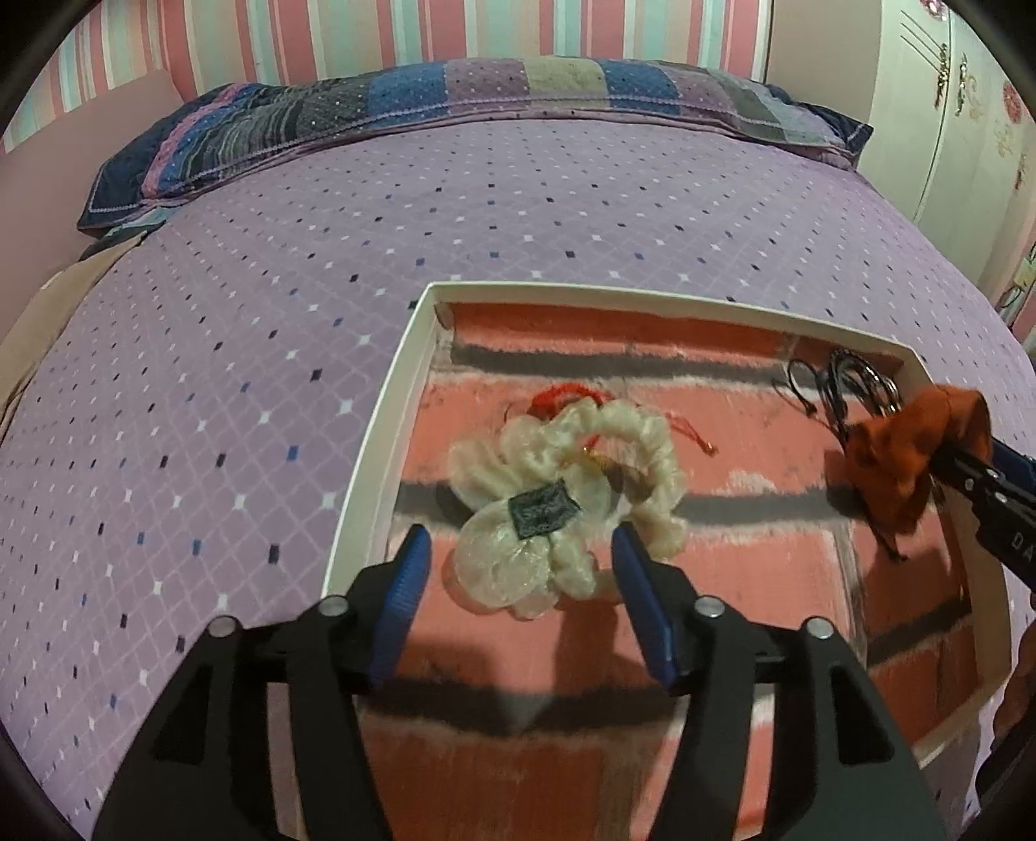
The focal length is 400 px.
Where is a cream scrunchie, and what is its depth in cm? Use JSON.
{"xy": [563, 504], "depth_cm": 13.1}
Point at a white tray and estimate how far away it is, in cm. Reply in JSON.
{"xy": [401, 415], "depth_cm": 16.2}
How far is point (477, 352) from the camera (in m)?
0.205
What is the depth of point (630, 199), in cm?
33.5
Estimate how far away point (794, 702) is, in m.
0.049
